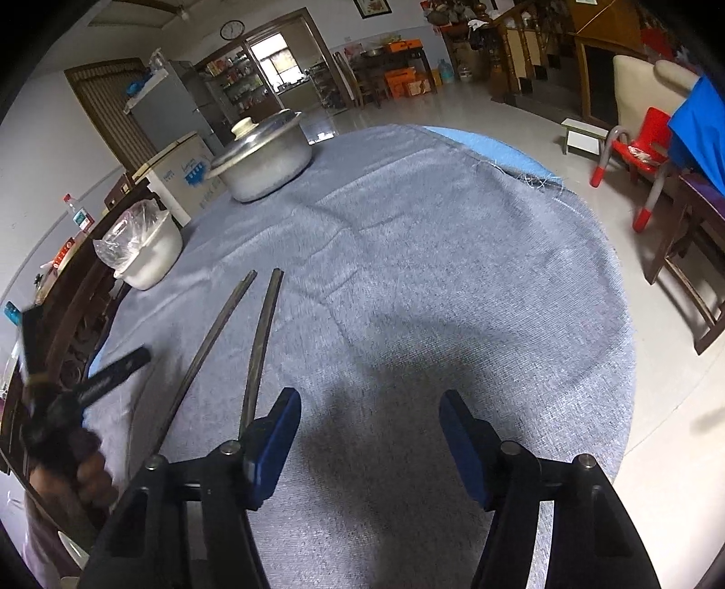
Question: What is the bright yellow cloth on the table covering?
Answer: The cloth on the table is grey, not bright yellow, and it covers the tabletop.

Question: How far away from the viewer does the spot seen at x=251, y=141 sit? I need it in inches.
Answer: The depth is 13.9 inches.

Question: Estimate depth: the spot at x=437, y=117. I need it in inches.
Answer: Roughly 81.3 inches.

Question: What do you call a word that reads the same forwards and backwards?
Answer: A palindrome

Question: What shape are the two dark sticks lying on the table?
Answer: Long, thin and straight

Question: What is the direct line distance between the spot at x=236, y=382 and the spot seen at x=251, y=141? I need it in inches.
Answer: Just about 14.7 inches.

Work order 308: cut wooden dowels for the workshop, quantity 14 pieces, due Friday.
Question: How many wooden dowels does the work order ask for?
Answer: The work order asks for 14 pieces.

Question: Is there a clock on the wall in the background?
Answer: Yes, there is.

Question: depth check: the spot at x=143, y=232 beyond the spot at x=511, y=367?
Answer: Yes.

